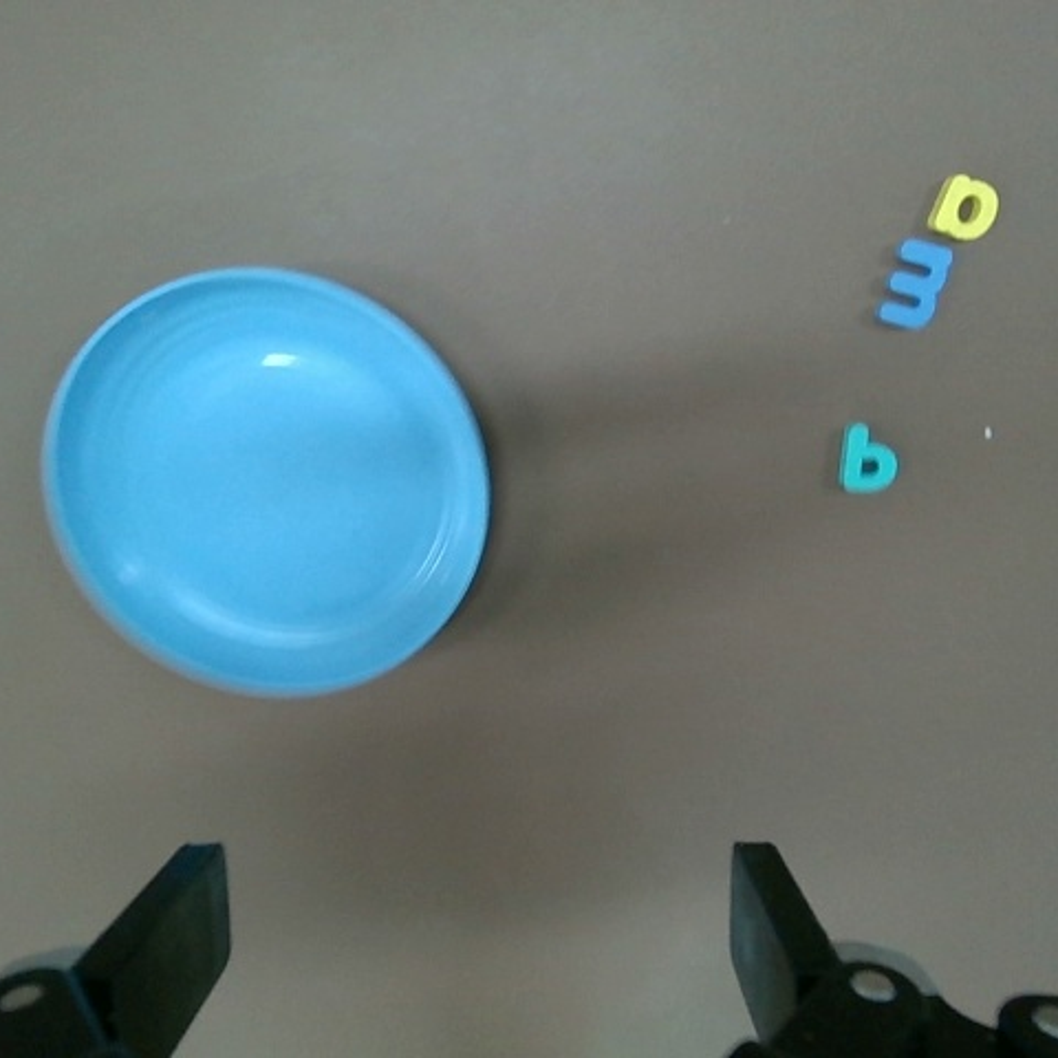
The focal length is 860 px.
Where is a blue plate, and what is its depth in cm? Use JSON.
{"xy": [267, 479], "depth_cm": 40.0}
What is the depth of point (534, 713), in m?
0.447
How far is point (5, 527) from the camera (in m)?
0.410
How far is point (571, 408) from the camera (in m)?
0.400
